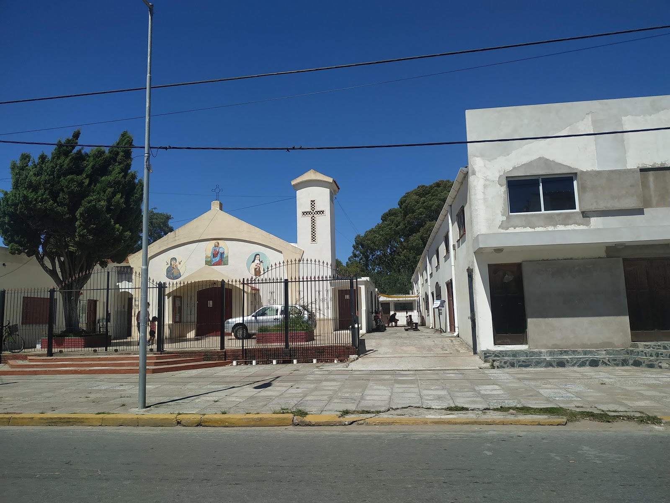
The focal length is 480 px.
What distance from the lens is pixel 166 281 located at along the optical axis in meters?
24.2

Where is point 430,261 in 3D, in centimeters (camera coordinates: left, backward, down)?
(-573, -2852, 59)

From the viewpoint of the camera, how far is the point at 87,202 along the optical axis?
18.0 meters

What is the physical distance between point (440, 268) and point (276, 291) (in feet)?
26.8

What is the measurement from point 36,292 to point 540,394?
21.8 meters

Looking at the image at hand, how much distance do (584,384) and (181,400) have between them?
8.51m

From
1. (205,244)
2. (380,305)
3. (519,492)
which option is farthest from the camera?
(380,305)

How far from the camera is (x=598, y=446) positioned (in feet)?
19.5

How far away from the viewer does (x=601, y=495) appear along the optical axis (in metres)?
4.35

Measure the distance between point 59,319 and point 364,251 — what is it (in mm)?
38901

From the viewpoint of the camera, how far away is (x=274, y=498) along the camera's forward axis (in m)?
4.45

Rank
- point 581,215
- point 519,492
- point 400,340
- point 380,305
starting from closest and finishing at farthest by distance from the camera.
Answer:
point 519,492, point 581,215, point 400,340, point 380,305

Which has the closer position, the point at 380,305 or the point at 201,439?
the point at 201,439

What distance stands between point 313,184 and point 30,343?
1556cm

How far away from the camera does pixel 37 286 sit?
75.2 ft

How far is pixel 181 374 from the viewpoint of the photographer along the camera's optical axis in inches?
540

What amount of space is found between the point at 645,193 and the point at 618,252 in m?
1.77

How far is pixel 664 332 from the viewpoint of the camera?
1369 centimetres

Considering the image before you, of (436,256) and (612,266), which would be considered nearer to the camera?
(612,266)

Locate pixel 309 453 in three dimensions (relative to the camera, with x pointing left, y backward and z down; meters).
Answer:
(0.32, -5.97, 2.53)

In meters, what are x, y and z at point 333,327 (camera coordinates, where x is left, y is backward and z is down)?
(0.04, -18.84, 3.01)

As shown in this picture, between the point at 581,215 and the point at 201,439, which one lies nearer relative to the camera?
the point at 201,439

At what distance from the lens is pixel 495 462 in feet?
17.6
